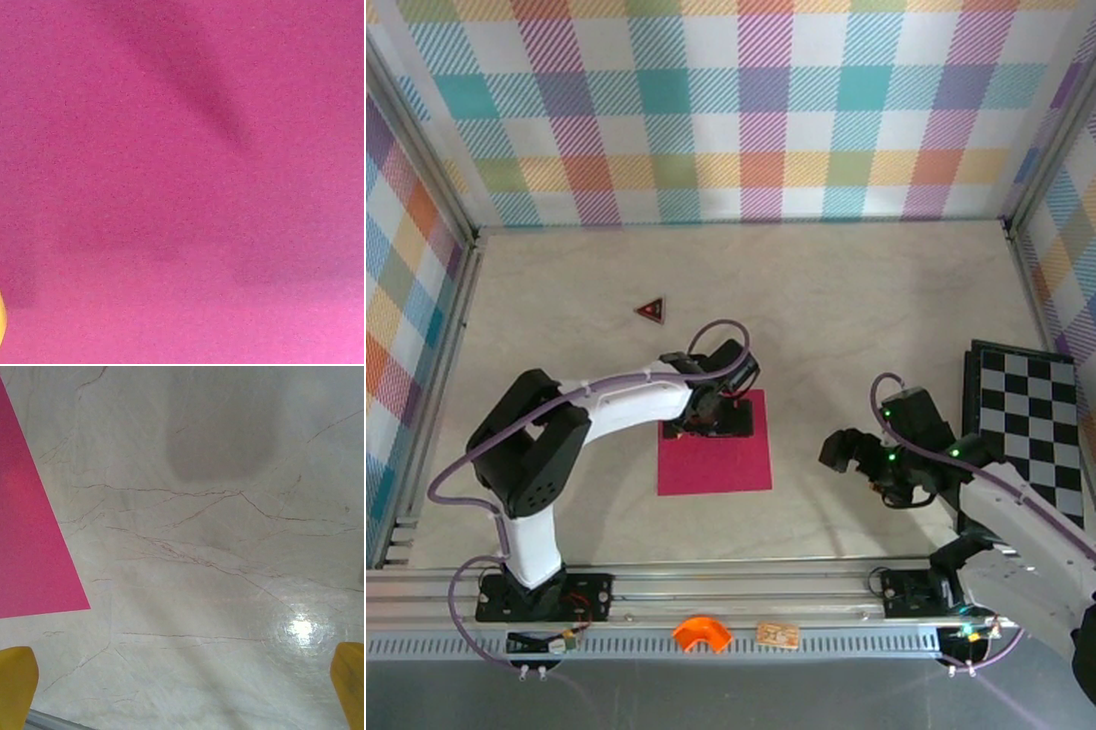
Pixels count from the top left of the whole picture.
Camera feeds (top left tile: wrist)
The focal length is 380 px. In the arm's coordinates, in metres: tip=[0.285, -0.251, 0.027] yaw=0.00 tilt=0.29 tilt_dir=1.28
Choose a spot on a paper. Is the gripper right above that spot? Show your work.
Paper: pixel (196, 139)
Going straight down, the gripper lands at: (190, 283)
Gap right in the image ≈ 0.002 m
Gap up in the image ≈ 0.039 m
Image right, in the arm's axes = (cos(yaw), sin(yaw)) = (cos(0.00), sin(0.00)) = (1.000, 0.000)
Image up, in the arm's axes = (-sin(yaw), cos(yaw)) = (0.000, 1.000)
Move = gap right · image right + gap up · image up = 0.002 · (1.000, 0.000) + 0.039 · (0.000, 1.000) = (0.002, 0.039) m
New position = tip + move = (0.285, -0.251) + (0.002, 0.039) = (0.287, -0.212) m
Distance to move = √(0.002² + 0.039²) = 0.039 m
Lined up (within 0.02 m)? 0.039 ≥ 0.02, so no
